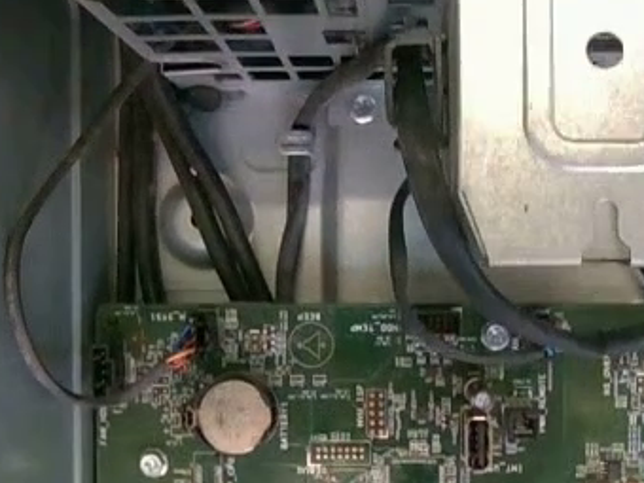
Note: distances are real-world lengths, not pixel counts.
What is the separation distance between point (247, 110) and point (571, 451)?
0.443 feet

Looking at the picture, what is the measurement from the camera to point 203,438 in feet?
0.66

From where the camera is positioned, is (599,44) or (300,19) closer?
(599,44)

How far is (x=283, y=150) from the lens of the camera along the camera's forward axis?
0.724 ft

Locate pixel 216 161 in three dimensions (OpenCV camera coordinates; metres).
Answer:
(-0.031, -0.023, 0.229)

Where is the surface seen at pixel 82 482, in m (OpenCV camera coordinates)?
(-0.065, 0.065, 0.207)

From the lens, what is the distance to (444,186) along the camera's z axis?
13.4 centimetres

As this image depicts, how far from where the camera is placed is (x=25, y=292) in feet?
0.59

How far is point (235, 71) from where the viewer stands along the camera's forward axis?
0.21 meters

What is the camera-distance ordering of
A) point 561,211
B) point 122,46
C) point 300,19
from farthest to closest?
point 122,46
point 300,19
point 561,211

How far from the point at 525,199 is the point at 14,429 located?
12.5cm

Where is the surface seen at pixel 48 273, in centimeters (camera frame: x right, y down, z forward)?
(-6.7, 0.8, 19.2)

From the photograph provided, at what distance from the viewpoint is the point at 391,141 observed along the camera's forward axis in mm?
221

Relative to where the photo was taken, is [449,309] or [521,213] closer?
[521,213]

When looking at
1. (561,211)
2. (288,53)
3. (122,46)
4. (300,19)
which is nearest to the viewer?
(561,211)

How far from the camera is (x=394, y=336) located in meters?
0.20

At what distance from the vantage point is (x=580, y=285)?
8.39 inches

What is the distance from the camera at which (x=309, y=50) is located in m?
0.19

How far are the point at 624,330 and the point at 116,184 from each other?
5.88 inches

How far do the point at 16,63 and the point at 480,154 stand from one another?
113 mm

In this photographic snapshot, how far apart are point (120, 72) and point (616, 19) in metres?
0.14

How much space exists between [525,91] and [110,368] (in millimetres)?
135

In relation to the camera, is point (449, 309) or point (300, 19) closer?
point (300, 19)
